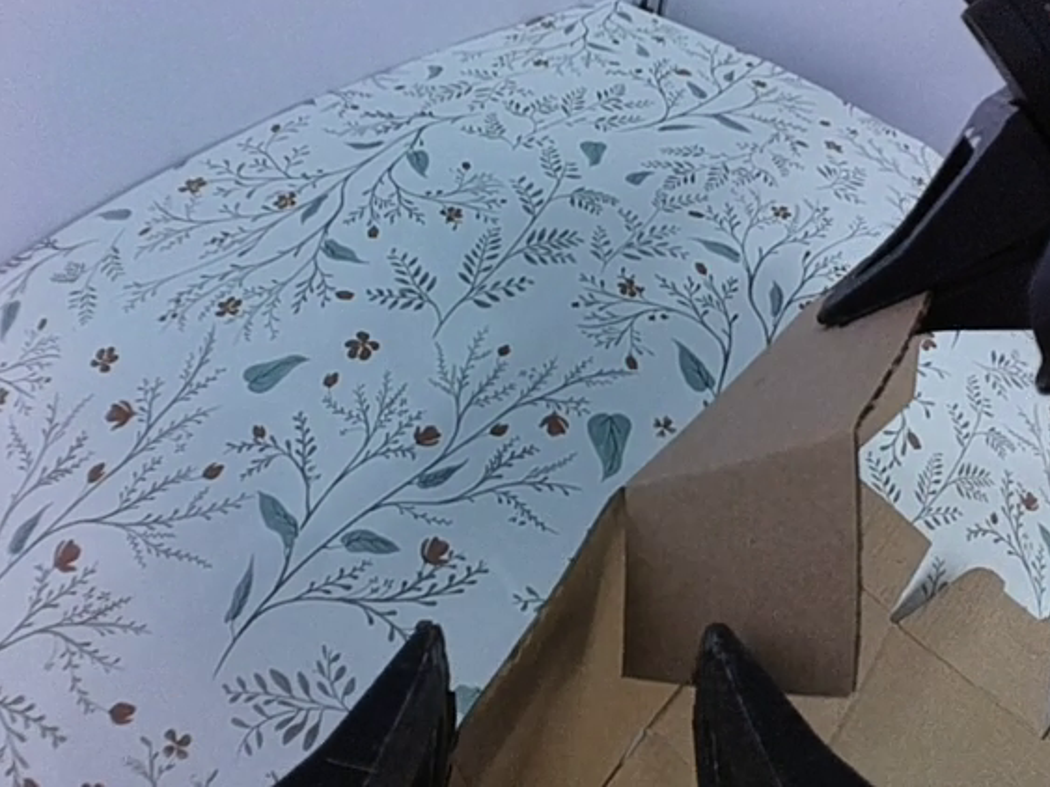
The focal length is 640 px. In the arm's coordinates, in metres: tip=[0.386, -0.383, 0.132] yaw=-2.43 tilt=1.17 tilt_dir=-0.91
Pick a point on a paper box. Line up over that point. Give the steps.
Paper box: at (746, 530)
Spot straight below the gripper: (530, 734)
Error right in the image ≈ 0.029 m
Error up in the image ≈ 0.020 m
Image right, in the arm's axes = (cos(yaw), sin(yaw)) = (cos(-2.43), sin(-2.43)) = (-0.757, -0.653)
Image up, in the arm's axes = (-sin(yaw), cos(yaw)) = (0.653, -0.757)
Move = error right × image right + error up × image up = 0.029 × (-0.757, -0.653) + 0.020 × (0.653, -0.757) = (-0.009, -0.034) m
New position = tip + move = (0.386, -0.383) + (-0.009, -0.034) = (0.377, -0.417) m
Length of the move = √((-0.009)² + (-0.034)²) = 0.035 m
Lined up to begin with (within 0.02 m)? 0.035 ≥ 0.02, so no
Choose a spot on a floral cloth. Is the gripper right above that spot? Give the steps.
Floral cloth: at (323, 396)
Spot straight below the gripper: (530, 734)
Error right in the image ≈ -0.099 m
Error up in the image ≈ 0.137 m
Image right, in the arm's axes = (cos(yaw), sin(yaw)) = (cos(-2.43), sin(-2.43)) = (-0.757, -0.653)
Image up, in the arm's axes = (-sin(yaw), cos(yaw)) = (0.653, -0.757)
Move = error right × image right + error up × image up = -0.099 × (-0.757, -0.653) + 0.137 × (0.653, -0.757) = (0.164, -0.039) m
New position = tip + move = (0.386, -0.383) + (0.164, -0.039) = (0.550, -0.422) m
Length of the move = √(0.164² + (-0.039)²) = 0.169 m
Lined up (within 0.02 m)? 0.169 ≥ 0.02, so no
